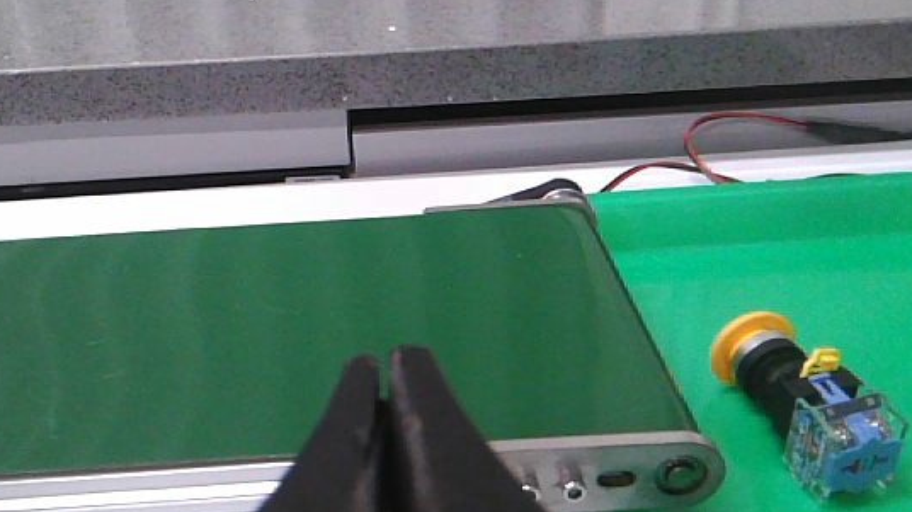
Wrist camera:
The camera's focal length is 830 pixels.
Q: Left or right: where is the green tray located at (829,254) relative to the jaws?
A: right
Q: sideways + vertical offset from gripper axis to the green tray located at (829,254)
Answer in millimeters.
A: right by 222 millimeters, down by 106 millimeters
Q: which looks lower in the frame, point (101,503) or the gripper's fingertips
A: point (101,503)
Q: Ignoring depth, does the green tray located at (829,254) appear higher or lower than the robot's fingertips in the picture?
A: higher
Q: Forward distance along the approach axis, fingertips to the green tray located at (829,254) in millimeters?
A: around 279 millimeters
